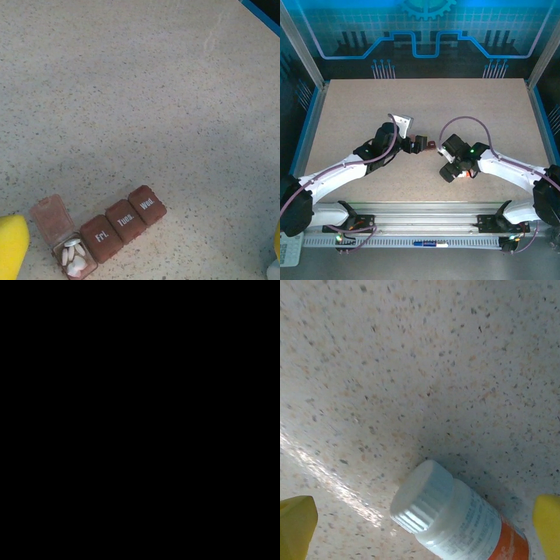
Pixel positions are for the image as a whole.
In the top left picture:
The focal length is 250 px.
Q: The containers at (115,232) — how much sideways and how much up or down to line up? (Unit: centimeters) Leave out the unit. Positive means right and down.
A: [-3.4, 11.6]
Q: Camera distance of the containers at (115,232)? (Unit: centimeters) Leave out the unit.
A: 24.0
